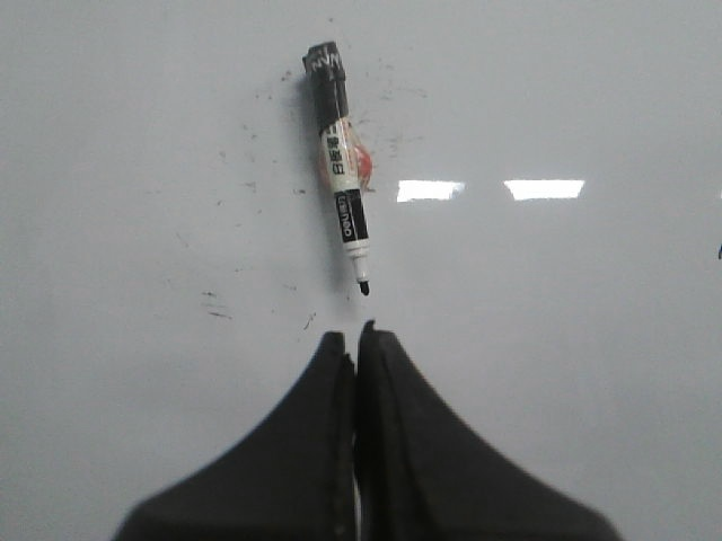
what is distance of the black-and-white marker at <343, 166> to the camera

29.1 centimeters.

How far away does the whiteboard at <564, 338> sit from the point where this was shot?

32.0 centimeters.

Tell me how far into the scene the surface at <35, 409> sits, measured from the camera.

It's 32.2 centimeters away.

